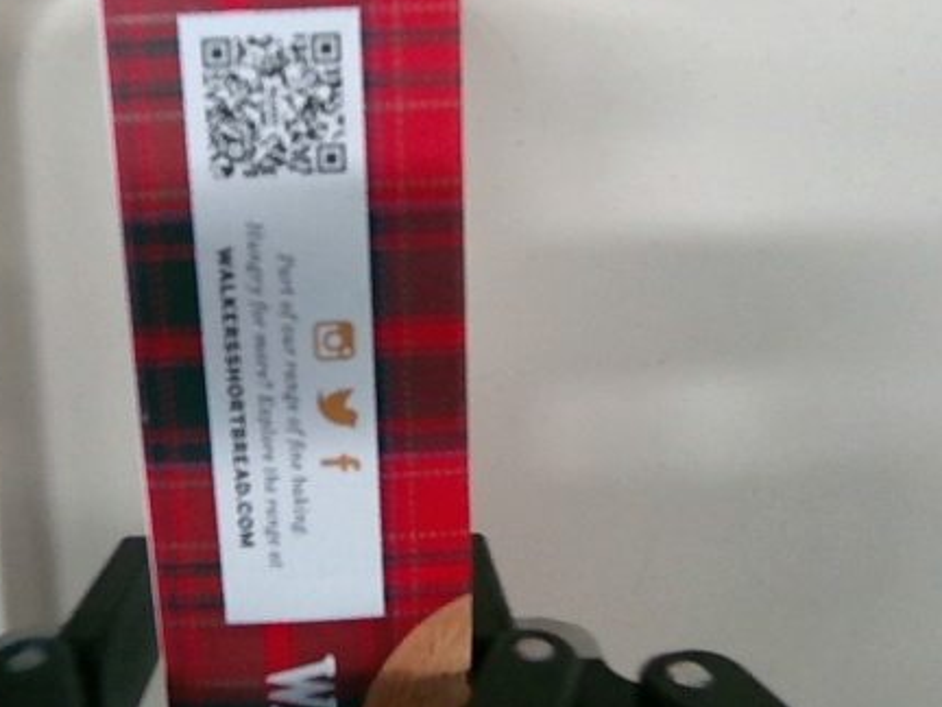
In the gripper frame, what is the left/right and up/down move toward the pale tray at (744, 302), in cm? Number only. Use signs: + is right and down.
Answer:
(10, -5)
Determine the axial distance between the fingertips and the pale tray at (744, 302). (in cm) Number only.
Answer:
3
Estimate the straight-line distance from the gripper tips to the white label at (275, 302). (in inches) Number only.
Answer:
3
